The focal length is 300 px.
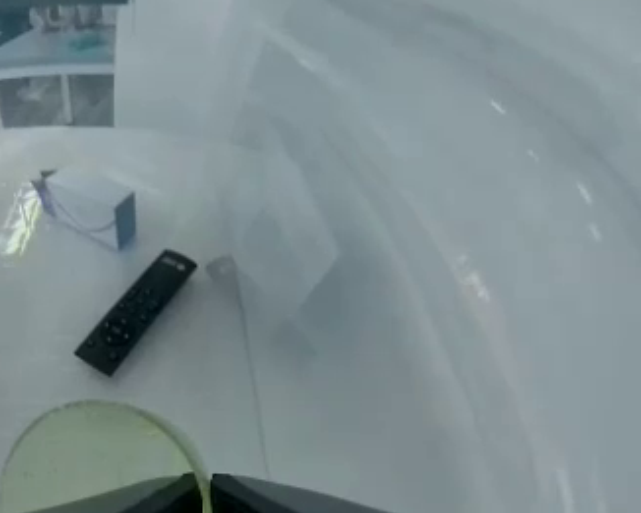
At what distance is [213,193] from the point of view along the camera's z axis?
0.41 m

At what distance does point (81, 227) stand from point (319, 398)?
0.32 meters

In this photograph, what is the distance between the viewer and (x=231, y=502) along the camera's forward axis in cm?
6.9

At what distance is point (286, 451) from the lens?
219mm

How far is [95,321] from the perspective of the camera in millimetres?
215

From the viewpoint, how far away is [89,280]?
23.9 centimetres

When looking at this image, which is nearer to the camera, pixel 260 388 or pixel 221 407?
pixel 221 407

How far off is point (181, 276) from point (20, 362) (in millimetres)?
178

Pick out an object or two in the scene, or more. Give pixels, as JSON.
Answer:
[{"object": "clear wall", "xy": [286, 268]}, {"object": "pale green cup", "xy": [87, 456]}]

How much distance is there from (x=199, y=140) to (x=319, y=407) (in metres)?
0.47

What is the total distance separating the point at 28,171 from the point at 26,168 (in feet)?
0.04

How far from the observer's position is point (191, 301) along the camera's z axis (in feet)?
0.91

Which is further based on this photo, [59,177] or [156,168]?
[156,168]

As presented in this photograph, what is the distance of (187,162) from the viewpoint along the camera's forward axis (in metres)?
0.45

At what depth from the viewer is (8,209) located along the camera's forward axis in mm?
247

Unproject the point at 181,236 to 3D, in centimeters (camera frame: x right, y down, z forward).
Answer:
(-15.9, -2.9, 33.2)

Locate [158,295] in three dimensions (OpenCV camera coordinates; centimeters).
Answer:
(-15.1, 3.2, 25.2)

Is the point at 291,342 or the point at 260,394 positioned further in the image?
the point at 291,342
